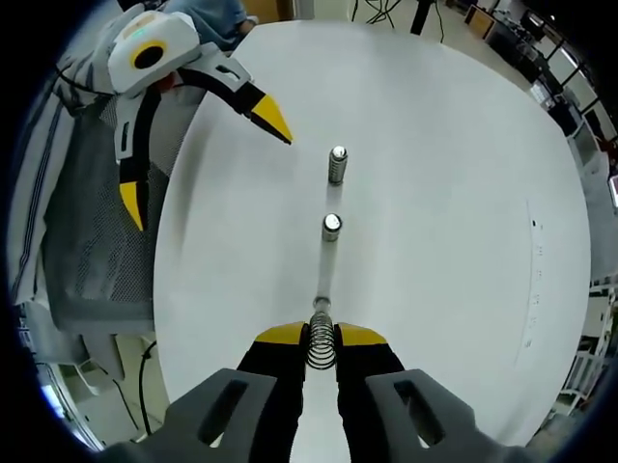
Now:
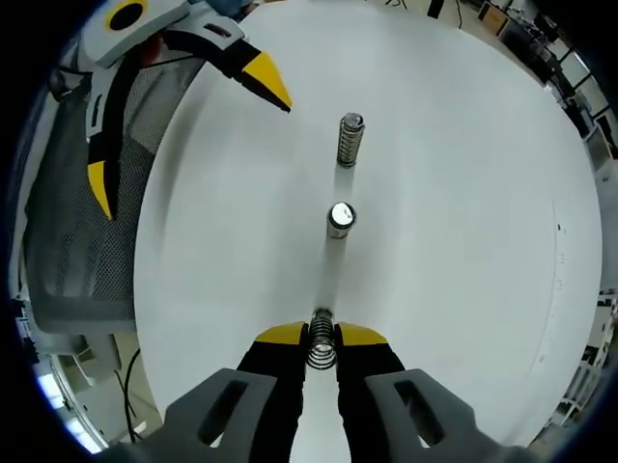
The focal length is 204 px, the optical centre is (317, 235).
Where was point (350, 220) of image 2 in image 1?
[338, 225]
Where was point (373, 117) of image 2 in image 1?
[357, 141]
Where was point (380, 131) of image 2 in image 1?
[363, 153]
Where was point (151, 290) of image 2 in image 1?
[169, 293]
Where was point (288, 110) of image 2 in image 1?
[289, 143]
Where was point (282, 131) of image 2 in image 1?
[282, 156]
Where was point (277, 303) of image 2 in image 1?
[284, 296]
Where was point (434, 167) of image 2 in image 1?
[409, 180]
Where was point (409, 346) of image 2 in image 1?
[396, 330]
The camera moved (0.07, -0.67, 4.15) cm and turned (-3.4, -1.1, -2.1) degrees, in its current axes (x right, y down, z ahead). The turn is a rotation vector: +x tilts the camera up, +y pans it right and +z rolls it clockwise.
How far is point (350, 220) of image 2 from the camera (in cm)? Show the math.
In image 1: (338, 225)
Lens distortion: small
Without the rotation = (338, 225) rotated by (3.4, 1.1, 2.1) degrees = (343, 214)
Disparity in x = 343 - 350 = -7 px, too small to triangulate
Depth ≈ 10.0 cm
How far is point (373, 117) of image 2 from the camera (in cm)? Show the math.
In image 1: (357, 141)
Lens distortion: too large to triangulate
Depth ≈ 16.8 cm
